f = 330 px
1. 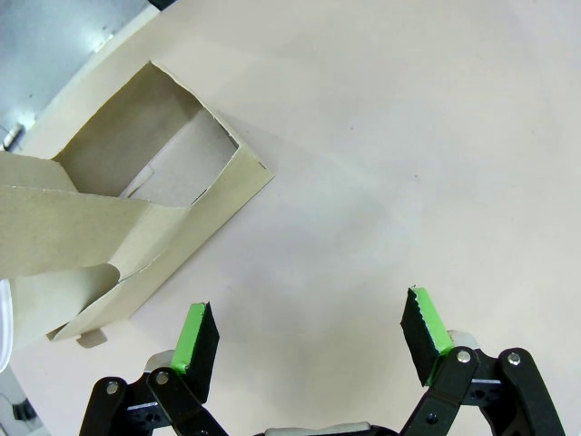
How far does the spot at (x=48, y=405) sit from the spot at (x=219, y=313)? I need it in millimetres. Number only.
277

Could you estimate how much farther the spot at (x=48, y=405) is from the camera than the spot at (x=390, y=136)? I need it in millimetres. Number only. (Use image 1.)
38

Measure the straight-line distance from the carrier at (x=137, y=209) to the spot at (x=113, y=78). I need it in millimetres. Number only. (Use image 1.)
220

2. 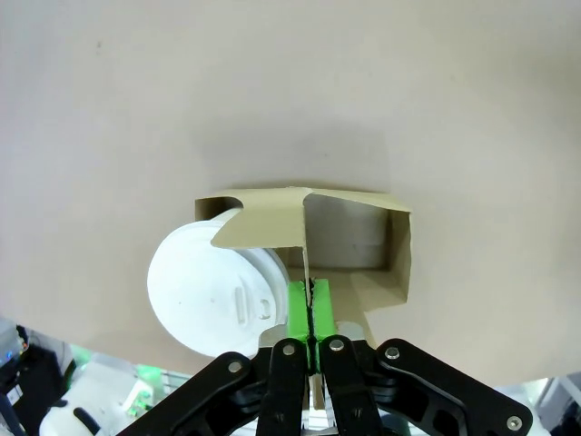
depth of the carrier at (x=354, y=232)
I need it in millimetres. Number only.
346

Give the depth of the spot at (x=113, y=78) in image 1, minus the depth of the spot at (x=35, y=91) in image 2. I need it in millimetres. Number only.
-66

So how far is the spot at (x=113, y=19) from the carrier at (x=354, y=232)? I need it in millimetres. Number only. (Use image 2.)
394

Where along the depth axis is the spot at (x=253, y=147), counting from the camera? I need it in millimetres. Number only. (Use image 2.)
337

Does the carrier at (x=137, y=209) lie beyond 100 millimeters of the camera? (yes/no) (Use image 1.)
Yes.

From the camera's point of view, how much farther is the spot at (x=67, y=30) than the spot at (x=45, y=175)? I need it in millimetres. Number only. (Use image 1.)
134

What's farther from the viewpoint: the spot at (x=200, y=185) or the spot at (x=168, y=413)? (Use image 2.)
spot at (x=200, y=185)

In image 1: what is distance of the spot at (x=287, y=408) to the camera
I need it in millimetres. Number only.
233

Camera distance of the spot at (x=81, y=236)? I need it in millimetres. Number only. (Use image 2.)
377

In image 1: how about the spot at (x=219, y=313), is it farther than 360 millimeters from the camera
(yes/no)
No.

